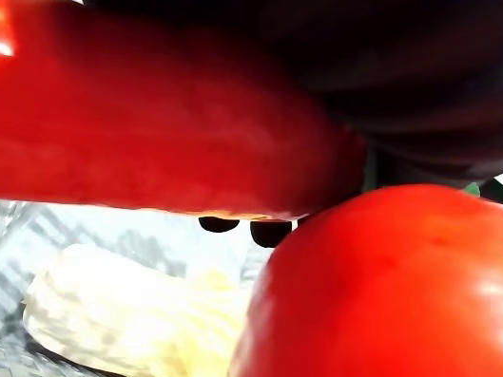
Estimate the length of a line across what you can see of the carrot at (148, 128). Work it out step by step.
True size ≈ 3.7 cm
Edge pixels: (144, 207), (155, 26)
Size in the image = sqrt((155 - 144)^2 + (207 - 26)^2) = 181 px
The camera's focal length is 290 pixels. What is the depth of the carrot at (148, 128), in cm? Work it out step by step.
Distance from the camera = focal length * true size / size in the image = 290 * 3.7 / 181 = 5.9 cm
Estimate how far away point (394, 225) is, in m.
0.063
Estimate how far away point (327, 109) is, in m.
0.071
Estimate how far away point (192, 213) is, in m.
0.074
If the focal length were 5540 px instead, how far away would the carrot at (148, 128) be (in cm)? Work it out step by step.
Distance from the camera = focal length * true size / size in the image = 5540 * 3.7 / 181 = 113.2 cm
